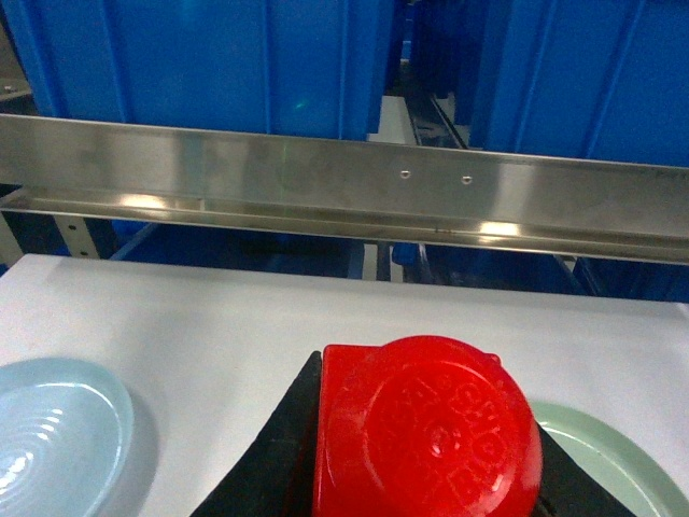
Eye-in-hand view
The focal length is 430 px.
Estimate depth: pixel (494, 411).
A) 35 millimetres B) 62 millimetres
B) 62 millimetres
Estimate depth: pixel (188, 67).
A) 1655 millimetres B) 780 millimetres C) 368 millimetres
C) 368 millimetres
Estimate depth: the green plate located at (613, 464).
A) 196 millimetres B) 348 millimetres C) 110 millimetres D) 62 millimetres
B) 348 millimetres
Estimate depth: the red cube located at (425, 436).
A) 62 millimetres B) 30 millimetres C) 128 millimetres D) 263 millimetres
A) 62 millimetres
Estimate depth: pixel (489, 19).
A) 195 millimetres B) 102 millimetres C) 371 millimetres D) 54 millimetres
C) 371 millimetres
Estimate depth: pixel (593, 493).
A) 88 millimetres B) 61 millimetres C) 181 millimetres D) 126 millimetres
B) 61 millimetres
